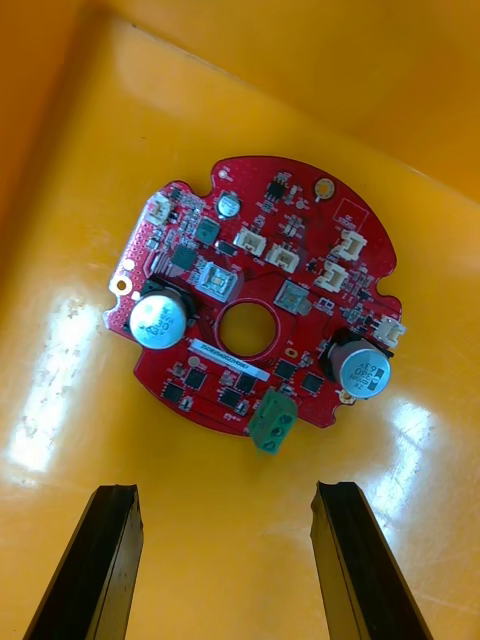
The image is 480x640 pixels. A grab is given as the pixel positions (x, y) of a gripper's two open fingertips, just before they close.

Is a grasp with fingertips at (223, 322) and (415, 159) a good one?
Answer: No

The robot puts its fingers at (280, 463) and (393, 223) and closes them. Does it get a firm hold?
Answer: Yes

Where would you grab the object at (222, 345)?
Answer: [[245, 447], [388, 220]]

